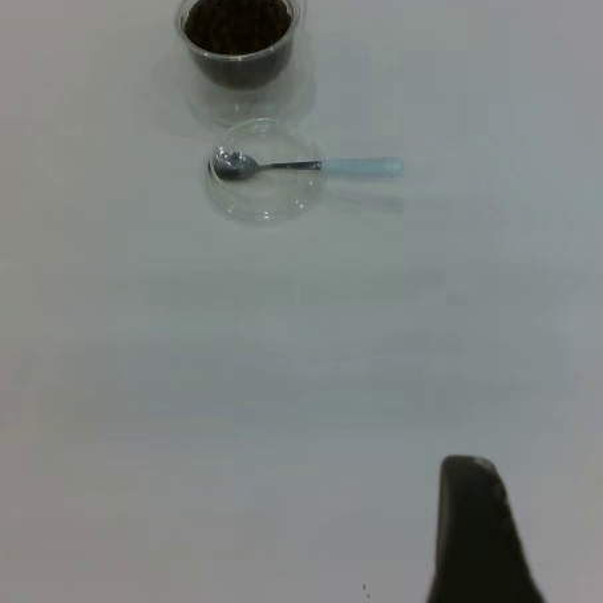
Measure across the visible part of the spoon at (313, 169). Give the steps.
Actual span: about 13.8 cm
Edges: (212, 162), (401, 175)
Apparent span = sqrt((401 - 212)^2 + (175 - 162)^2) = 189 px
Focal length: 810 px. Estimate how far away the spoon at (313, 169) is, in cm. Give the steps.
Distance from the camera = focal length * actual span / apparent span = 810 * 13.8 / 189 = 59.1 cm
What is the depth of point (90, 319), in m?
0.54
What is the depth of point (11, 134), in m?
0.62
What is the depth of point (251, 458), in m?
0.48
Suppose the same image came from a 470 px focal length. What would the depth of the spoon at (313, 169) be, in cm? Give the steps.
Distance from the camera = focal length * actual span / apparent span = 470 * 13.8 / 189 = 34.3 cm
